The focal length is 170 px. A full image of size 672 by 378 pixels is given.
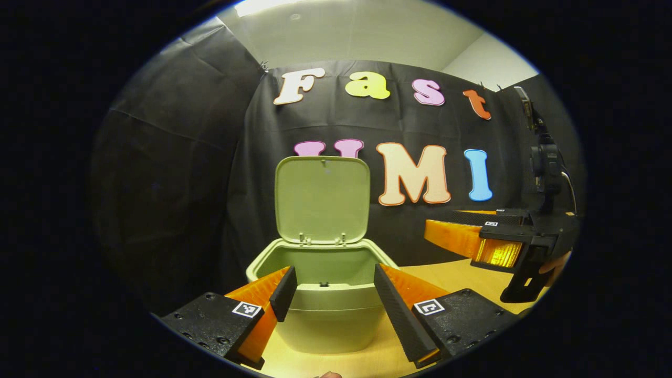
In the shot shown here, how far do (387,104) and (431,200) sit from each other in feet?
1.752

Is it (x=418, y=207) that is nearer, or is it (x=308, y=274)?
(x=308, y=274)

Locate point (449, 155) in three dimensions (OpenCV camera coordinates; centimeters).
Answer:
(51.9, -18.5, 61.8)

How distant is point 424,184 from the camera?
0.635m

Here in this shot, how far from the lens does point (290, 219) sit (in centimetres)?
32.4

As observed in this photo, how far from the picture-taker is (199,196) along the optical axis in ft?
1.602

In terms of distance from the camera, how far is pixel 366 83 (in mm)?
673

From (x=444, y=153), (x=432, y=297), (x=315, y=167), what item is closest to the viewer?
(x=432, y=297)

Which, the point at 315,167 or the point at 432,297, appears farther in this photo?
the point at 315,167

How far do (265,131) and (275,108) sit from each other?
0.148 m

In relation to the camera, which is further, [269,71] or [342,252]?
[269,71]

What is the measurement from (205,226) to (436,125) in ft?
3.742

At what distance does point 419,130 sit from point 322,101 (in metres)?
0.479

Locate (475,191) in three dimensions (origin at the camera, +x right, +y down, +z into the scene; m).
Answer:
(0.654, 0.002, 0.582)

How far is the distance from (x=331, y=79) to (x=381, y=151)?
20.47 inches

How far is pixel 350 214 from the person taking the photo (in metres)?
0.332

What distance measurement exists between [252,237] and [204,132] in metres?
0.601

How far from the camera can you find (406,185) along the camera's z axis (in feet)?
2.112

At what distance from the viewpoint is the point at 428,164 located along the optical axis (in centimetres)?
63.1

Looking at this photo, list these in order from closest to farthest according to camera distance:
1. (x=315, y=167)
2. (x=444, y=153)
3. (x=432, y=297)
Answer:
(x=432, y=297) < (x=315, y=167) < (x=444, y=153)

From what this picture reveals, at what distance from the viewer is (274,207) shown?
29.16 inches

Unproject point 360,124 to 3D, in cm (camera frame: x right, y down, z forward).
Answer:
(10.8, -32.9, 66.9)

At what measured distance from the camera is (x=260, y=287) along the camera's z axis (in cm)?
9.5
